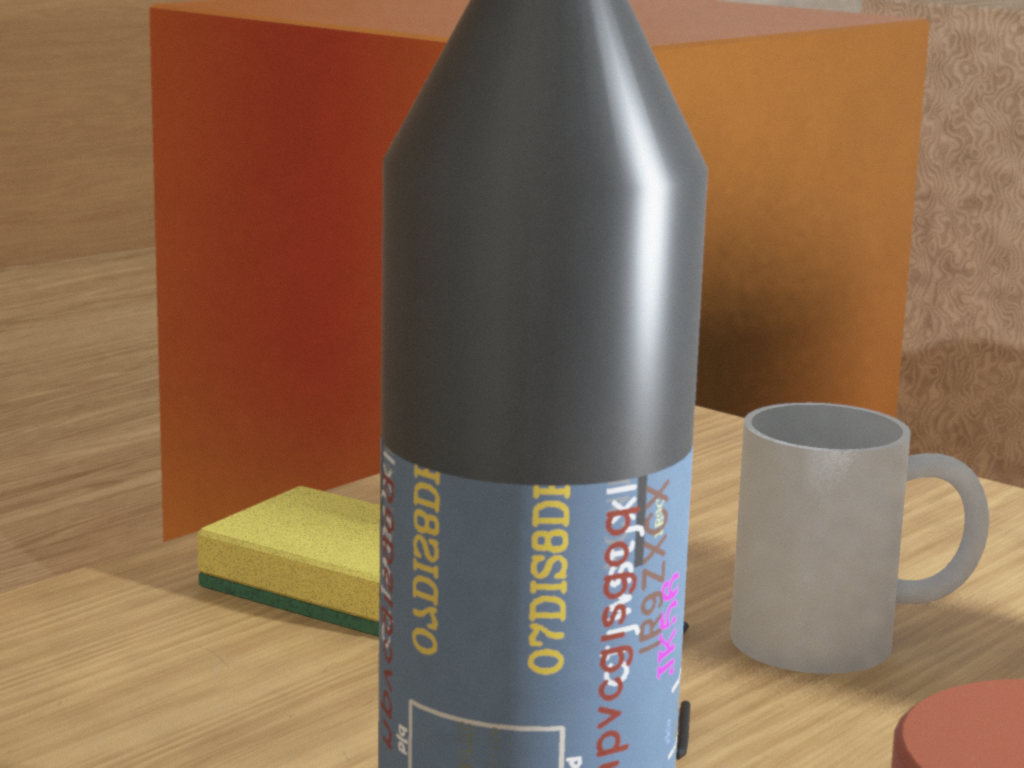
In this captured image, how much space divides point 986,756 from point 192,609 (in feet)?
1.473

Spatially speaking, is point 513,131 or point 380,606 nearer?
point 513,131

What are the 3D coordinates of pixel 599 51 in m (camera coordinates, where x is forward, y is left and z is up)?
(0.482, -0.022, 0.085)

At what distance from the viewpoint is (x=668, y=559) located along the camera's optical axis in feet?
1.703

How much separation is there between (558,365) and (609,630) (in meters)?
0.077

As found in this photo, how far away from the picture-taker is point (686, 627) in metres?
0.791

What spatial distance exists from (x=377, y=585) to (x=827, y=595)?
0.181 metres

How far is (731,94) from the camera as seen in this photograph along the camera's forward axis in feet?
5.969

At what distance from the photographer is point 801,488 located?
73.8cm

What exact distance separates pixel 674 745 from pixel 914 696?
0.721 ft

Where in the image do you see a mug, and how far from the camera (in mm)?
(834, 535), 740 mm

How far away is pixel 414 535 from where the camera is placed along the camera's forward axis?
51.2 centimetres

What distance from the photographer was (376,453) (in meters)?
1.907

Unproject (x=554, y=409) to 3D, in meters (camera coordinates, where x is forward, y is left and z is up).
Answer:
(0.487, -0.011, -0.007)

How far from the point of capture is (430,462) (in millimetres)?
502

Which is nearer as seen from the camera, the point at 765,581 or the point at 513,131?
the point at 513,131

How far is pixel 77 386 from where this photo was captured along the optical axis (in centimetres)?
329.1

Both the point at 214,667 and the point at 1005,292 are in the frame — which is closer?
the point at 214,667
